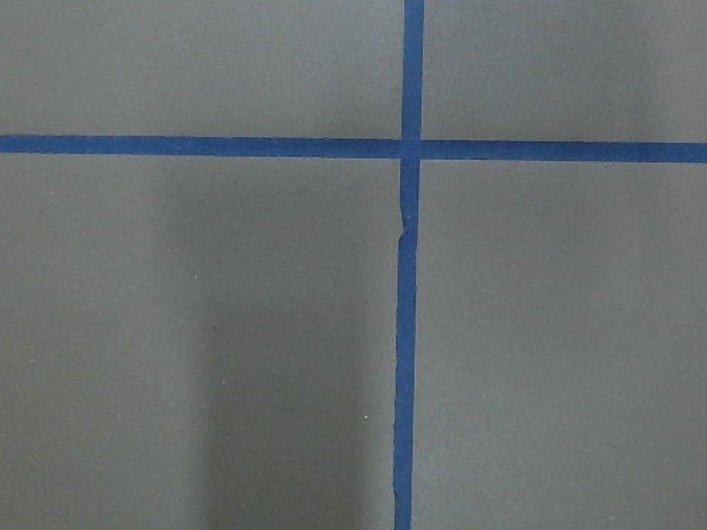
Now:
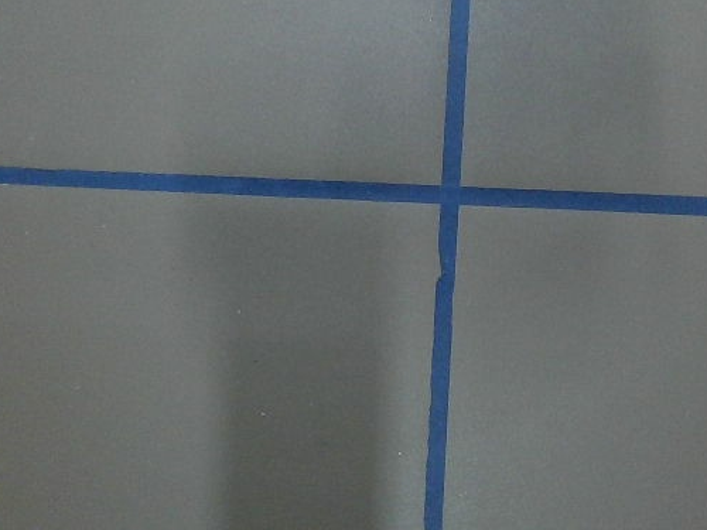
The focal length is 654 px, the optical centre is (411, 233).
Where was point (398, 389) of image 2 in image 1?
[362, 352]
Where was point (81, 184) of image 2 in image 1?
[27, 149]
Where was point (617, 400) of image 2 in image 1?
[588, 356]
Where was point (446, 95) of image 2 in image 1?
[403, 44]
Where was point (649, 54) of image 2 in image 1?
out of view
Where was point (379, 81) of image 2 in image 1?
[333, 31]
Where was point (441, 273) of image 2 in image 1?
[403, 230]
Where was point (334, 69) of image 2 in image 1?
[286, 21]
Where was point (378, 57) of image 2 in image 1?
[331, 6]
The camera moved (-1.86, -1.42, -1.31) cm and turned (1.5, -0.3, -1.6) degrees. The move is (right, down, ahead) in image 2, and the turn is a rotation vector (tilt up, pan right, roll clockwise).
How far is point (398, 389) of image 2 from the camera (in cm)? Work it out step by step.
In image 1: (362, 352)
Lens distortion: small
Without the rotation = (362, 352) rotated by (-1.5, 0.3, 1.6) degrees = (362, 368)
Disparity in x = 362 - 398 = -36 px
Pixels from centre = 362 - 411 = -49 px
Depth = (focal length * move right - pixels from centre * move ahead) / disparity = (654 * (-1.86) - (-49) * (-1.31)) / (-36) = (-1216.44 - 64.19) / (-36) = -1280.63 / (-36) = 35.6 cm
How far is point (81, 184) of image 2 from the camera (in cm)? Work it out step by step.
In image 1: (27, 149)
Lens distortion: small
Without the rotation = (27, 149) rotated by (-1.5, 0.3, 1.6) degrees = (35, 156)
Disparity in x = 35 - 81 = -46 px
Pixels from centre = 35 - 411 = -376 px
Depth = (focal length * move right - pixels from centre * move ahead) / disparity = (654 * (-1.86) - (-376) * (-1.31)) / (-46) = (-1216.44 - 492.56) / (-46) = -1709 / (-46) = 37.2 cm
